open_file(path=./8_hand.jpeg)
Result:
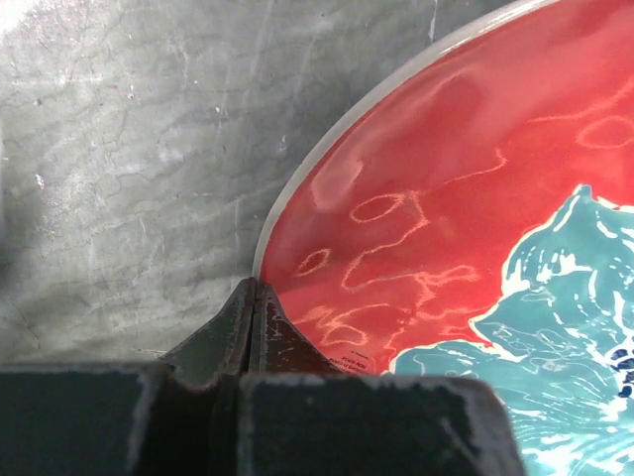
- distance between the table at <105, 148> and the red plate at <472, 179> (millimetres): 112
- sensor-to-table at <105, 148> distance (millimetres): 123
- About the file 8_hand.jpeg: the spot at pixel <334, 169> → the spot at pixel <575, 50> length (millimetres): 71
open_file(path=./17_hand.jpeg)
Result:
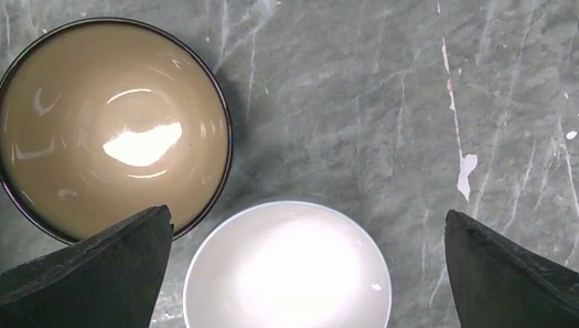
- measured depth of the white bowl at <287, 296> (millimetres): 319
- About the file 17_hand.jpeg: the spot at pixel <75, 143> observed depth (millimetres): 290
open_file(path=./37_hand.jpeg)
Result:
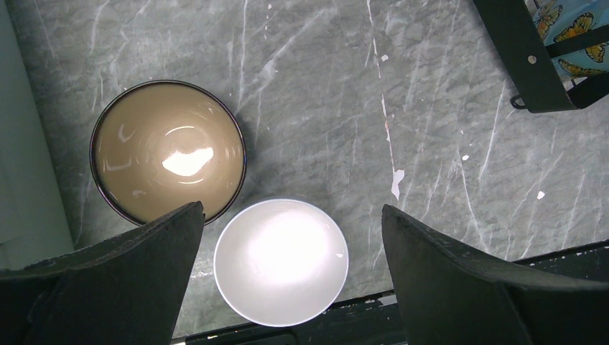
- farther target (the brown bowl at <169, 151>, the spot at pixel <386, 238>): brown bowl at <169, 151>
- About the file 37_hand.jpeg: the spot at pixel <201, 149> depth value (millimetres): 302
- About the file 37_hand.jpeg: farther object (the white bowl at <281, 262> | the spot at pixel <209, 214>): white bowl at <281, 262>
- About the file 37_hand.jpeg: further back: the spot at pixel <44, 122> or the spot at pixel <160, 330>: spot at pixel <44, 122>
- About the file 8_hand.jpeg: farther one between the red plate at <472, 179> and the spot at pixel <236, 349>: red plate at <472, 179>
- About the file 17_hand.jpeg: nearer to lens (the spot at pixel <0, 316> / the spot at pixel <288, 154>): spot at pixel <0, 316>
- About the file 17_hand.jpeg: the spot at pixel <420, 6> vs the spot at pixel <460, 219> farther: spot at pixel <420, 6>
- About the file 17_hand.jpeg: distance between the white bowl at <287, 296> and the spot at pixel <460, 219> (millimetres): 207
